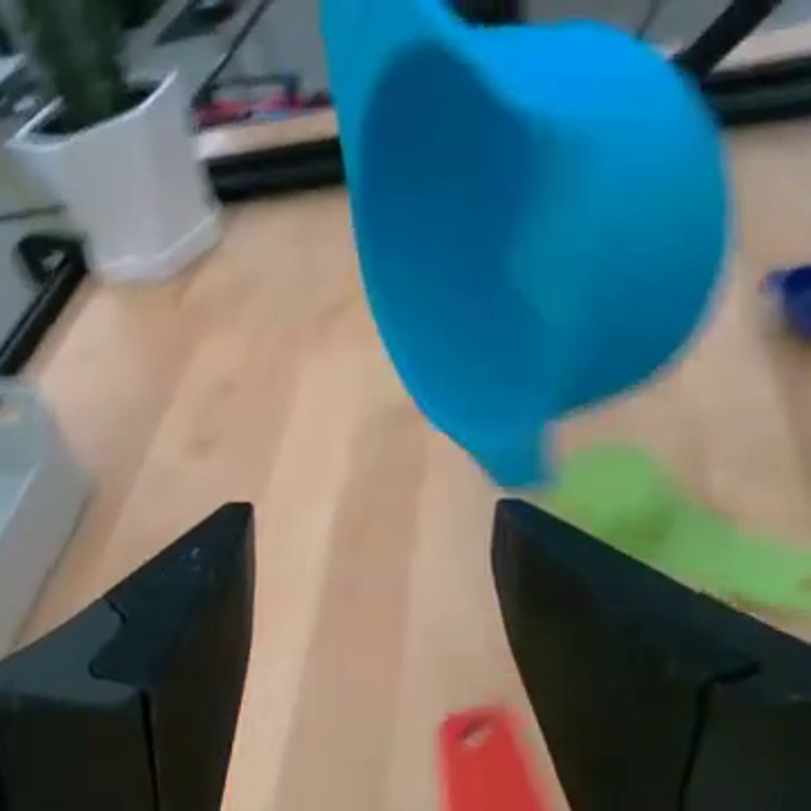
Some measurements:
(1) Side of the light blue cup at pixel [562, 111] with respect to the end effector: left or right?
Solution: The light blue cup at pixel [562, 111]? right.
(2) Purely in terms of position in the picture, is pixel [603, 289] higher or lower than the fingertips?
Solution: Pixel [603, 289] is higher in the picture.
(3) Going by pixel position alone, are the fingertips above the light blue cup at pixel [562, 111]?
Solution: No.
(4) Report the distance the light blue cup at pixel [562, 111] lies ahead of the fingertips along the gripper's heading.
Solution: Close to 6 millimetres.
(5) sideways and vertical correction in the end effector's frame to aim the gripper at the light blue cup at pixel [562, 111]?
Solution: Shift 23 millimetres right and 60 millimetres up.
